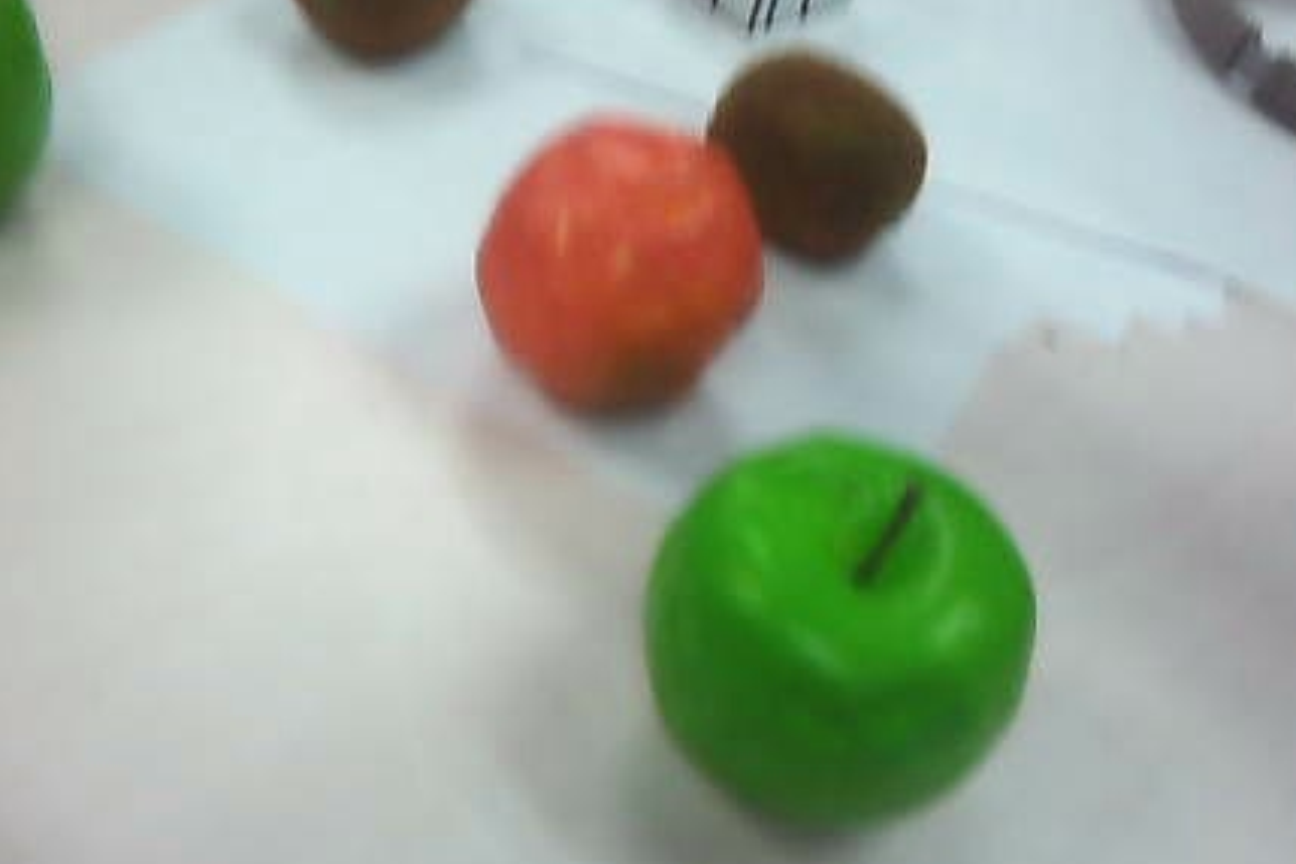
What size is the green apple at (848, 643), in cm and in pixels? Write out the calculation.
Physical size ≈ 7.6 cm
Edge pixels: (699, 493), (970, 765)
Apparent size = √((970 - 699)² + (765 - 493)²) = 384 px
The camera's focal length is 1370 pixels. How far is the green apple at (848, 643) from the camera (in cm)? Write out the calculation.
Distance = focal length · physical size / apparent size = 1370 · 7.6 / 384 = 27.1 cm
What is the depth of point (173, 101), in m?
0.449
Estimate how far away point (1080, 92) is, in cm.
54.6
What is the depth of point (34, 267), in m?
0.389
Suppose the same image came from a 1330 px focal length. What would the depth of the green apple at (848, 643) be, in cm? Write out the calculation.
Distance = focal length · physical size / apparent size = 1330 · 7.6 / 384 = 26.3 cm
